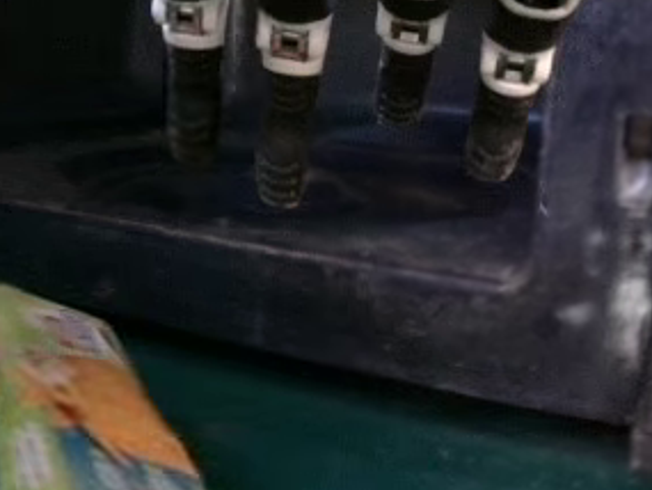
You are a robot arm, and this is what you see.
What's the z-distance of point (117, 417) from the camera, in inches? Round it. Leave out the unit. 6
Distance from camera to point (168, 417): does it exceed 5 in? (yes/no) Yes
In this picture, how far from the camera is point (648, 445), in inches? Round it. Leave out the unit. 8
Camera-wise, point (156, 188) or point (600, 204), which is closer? point (600, 204)
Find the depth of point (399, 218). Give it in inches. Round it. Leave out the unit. 12
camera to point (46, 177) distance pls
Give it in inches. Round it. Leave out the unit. 14
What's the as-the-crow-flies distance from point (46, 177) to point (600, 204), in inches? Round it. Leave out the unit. 10
